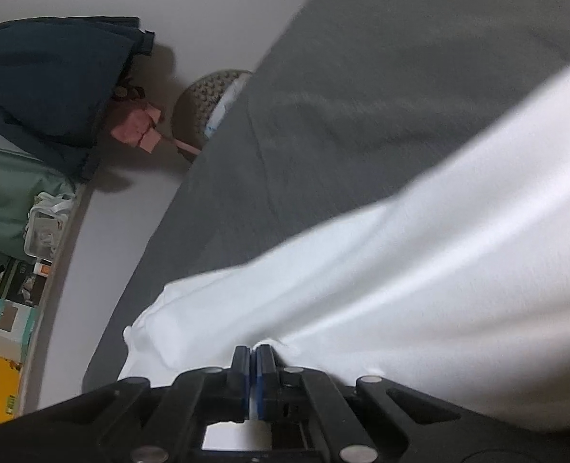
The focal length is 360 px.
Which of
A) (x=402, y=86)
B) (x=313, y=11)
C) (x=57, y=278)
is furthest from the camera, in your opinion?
(x=57, y=278)

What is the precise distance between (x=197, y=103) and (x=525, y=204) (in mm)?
1539

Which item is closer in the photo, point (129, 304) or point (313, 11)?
point (313, 11)

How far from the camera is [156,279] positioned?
383mm

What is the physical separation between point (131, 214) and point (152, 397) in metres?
1.313

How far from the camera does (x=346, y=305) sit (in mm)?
118

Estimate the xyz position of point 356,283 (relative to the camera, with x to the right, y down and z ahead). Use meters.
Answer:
(0.025, 0.018, 0.120)

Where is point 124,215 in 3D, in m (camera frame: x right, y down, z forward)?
(-0.594, -0.070, 1.238)

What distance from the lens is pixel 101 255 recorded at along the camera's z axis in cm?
104.6

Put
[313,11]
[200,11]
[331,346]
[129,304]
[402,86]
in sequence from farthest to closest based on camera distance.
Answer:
[200,11], [129,304], [313,11], [402,86], [331,346]

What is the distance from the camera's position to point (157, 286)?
0.369 meters

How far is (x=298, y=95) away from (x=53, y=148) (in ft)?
3.728

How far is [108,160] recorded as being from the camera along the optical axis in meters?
1.389

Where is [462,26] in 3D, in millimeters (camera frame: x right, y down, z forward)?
(86, -99, 134)

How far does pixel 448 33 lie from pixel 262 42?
1451mm

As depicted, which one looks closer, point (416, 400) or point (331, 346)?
point (416, 400)

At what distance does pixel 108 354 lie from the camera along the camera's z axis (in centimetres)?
49.9

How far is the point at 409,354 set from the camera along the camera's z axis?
0.108 meters

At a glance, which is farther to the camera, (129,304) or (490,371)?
(129,304)

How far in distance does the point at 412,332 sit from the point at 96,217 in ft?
4.097

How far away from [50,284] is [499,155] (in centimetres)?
103.3

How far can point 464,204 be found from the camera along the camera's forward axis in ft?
0.339

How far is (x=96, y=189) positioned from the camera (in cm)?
122.9
